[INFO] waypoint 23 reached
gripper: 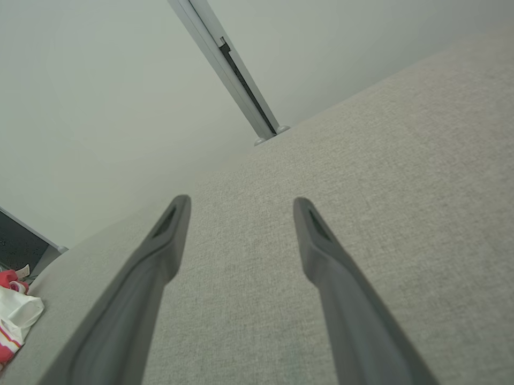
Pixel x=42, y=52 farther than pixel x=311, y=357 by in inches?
16.3 inches
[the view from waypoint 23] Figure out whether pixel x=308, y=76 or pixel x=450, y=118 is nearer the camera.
pixel x=450, y=118
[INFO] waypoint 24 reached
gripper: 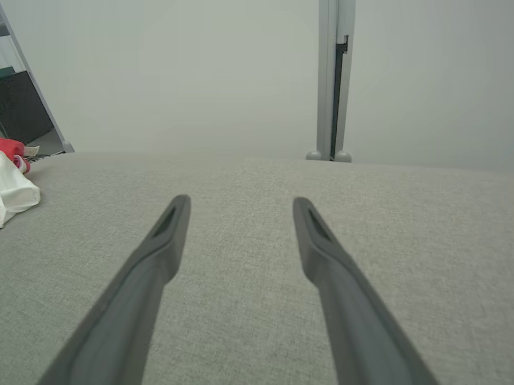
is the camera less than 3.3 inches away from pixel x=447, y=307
no
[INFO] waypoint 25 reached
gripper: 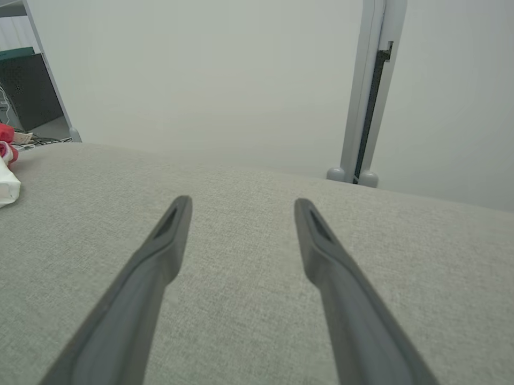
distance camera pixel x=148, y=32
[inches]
24.3 inches
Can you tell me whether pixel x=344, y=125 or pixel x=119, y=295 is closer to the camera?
pixel x=119, y=295
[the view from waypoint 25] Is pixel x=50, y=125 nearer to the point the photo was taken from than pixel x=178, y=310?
no
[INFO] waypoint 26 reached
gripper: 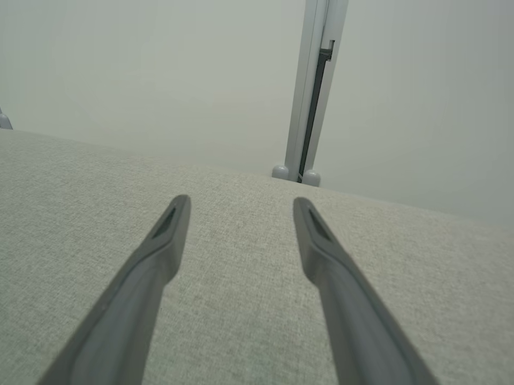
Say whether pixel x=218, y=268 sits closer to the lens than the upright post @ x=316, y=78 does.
yes
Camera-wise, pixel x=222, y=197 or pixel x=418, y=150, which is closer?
pixel x=222, y=197
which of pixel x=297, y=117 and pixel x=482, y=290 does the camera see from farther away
pixel x=297, y=117
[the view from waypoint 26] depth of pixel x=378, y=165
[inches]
21.1 inches
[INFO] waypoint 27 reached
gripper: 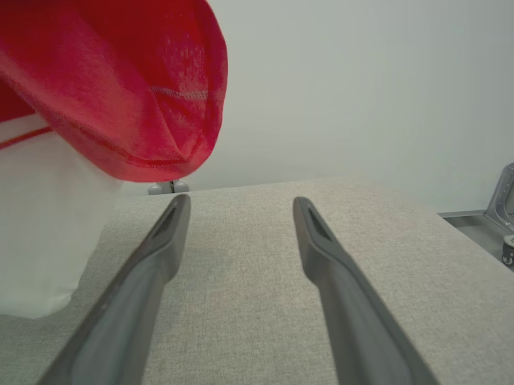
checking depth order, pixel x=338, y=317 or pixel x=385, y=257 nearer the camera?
pixel x=338, y=317
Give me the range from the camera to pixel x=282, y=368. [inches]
7.1 inches
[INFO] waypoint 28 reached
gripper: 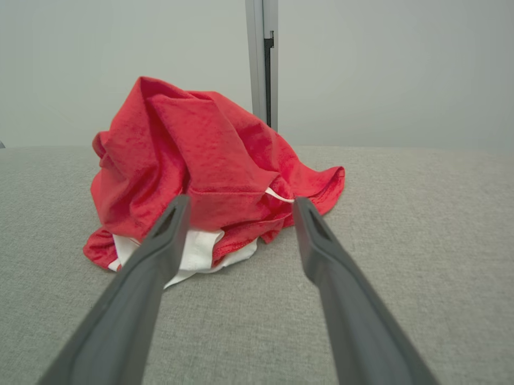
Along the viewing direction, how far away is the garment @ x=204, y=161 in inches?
6.4 inches
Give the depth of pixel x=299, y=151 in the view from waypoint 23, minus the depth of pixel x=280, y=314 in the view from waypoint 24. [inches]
5.5 inches
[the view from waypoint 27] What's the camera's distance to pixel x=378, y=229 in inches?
12.3 inches
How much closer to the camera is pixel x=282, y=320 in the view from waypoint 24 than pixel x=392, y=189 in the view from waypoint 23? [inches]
1.1 inches
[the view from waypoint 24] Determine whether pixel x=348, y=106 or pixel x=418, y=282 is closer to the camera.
pixel x=418, y=282
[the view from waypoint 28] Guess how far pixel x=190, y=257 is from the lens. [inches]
7.4 inches
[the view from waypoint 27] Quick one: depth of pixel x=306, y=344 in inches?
7.7 inches
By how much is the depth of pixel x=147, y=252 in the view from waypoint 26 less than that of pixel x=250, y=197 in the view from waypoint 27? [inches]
12.3 inches
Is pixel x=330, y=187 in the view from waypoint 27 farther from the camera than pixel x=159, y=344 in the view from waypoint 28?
yes
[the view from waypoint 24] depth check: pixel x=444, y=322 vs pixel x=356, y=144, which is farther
pixel x=356, y=144
